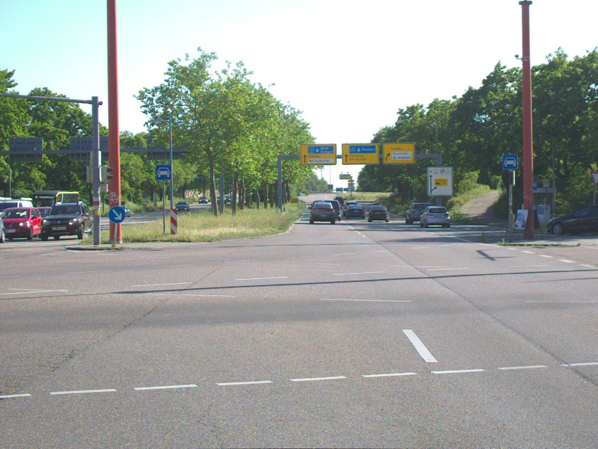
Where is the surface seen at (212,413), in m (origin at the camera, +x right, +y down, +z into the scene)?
(-0.65, 1.41, 9.62)

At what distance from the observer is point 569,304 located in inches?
773

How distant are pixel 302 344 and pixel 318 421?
16.1 feet

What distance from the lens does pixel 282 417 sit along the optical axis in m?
9.52

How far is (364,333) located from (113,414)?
5985mm

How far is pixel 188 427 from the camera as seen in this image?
29.7 feet

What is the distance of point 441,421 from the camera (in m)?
9.28

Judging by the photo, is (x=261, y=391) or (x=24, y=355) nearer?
(x=261, y=391)

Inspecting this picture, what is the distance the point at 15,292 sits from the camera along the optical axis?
71.1 feet

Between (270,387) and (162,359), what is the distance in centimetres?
219

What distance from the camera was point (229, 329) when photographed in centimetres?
1557

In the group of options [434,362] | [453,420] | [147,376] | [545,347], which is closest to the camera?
[453,420]

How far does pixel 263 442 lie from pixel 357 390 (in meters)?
2.36

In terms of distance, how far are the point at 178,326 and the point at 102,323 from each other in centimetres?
106

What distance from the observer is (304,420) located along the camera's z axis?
9.43 meters

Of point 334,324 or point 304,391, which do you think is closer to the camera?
point 304,391

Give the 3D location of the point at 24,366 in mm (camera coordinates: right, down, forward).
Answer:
(-2618, 1341, 12212)

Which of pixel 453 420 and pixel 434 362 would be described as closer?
pixel 453 420

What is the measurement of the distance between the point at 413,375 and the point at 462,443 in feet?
10.9

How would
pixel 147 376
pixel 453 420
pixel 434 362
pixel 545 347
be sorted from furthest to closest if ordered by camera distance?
pixel 545 347 → pixel 434 362 → pixel 147 376 → pixel 453 420

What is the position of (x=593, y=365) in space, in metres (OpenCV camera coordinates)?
(2.87, 1.36, 12.48)

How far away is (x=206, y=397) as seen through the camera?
34.4 ft

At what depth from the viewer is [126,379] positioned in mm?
11450
